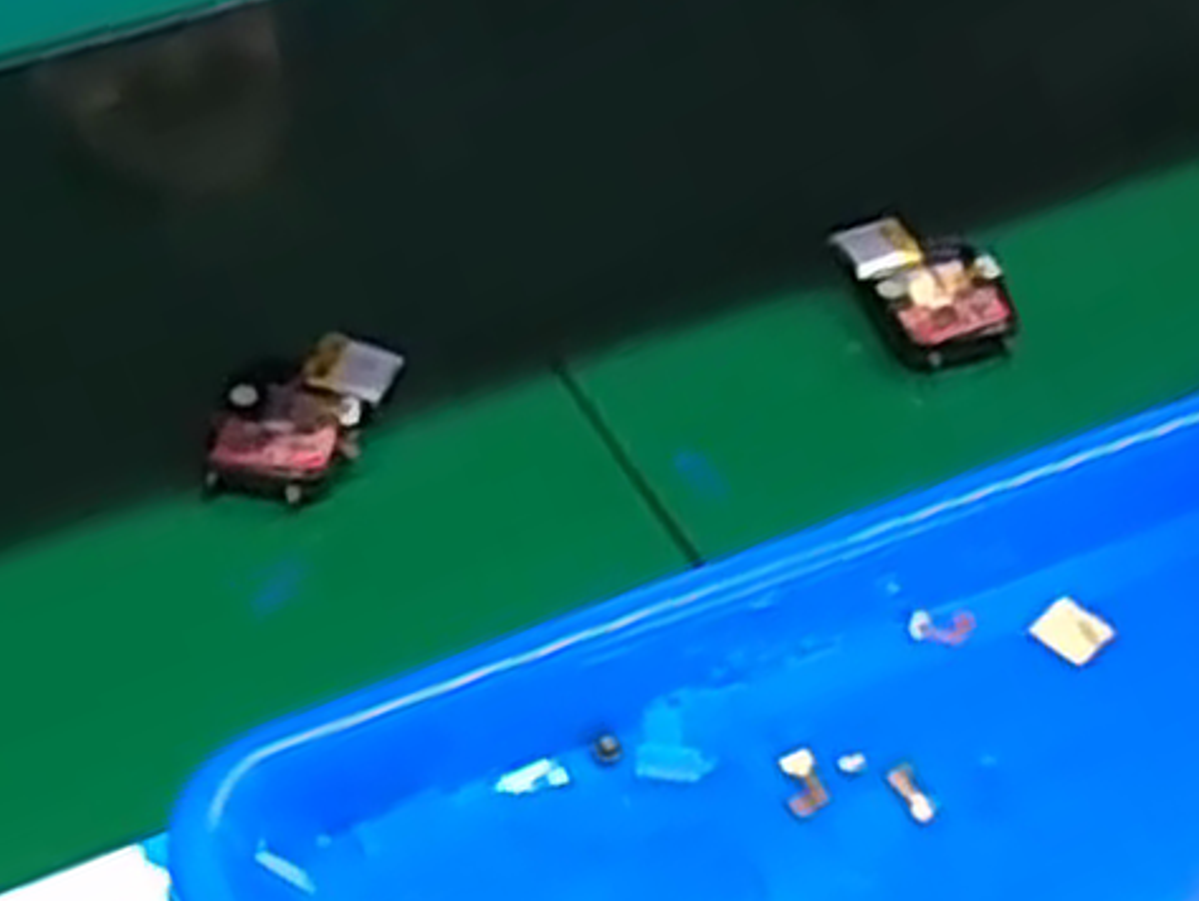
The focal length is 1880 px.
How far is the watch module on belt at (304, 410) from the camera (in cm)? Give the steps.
Opposite edges: (208, 490), (404, 358)
True size ≈ 6.3 cm
Apparent size = sqrt((404 - 208)^2 + (490 - 358)^2) = 236 px
Depth = focal length * true size / apparent size = 1880 * 6.3 / 236 = 50.2 cm
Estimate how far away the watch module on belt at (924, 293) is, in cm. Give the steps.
Opposite edges: (888, 215), (976, 361)
True size ≈ 4.9 cm
Apparent size = sqrt((976 - 888)^2 + (361 - 215)^2) = 170 px
Depth = focal length * true size / apparent size = 1880 * 4.9 / 170 = 54.2 cm
